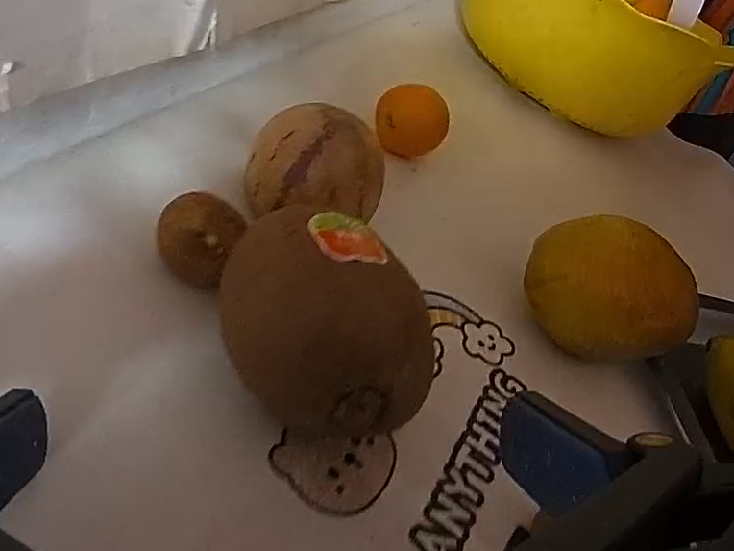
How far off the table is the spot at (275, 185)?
Roughly 1.8 cm

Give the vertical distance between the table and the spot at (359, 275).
Roughly 4.7 cm

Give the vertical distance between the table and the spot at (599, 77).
Roughly 4.6 cm

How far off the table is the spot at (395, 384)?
Roughly 3.4 cm

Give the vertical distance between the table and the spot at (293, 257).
Roughly 4.4 cm

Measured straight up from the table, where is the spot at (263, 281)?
Roughly 3.9 cm

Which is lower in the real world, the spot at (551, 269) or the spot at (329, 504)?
The spot at (329, 504)

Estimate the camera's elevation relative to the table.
Roughly 14.6 cm

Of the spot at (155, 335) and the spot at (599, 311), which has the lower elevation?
The spot at (155, 335)

